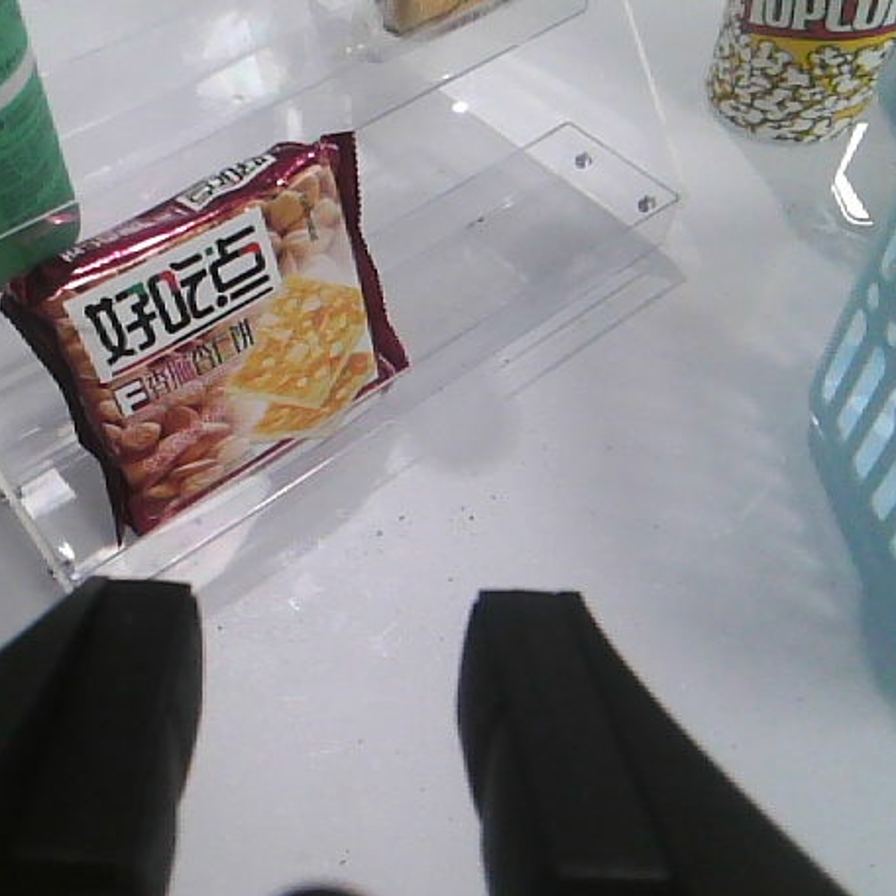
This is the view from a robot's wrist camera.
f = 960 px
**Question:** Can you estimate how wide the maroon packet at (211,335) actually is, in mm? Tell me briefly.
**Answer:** 134 millimetres wide.

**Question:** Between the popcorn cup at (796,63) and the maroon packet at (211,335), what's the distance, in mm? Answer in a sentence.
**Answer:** I get 359 millimetres.

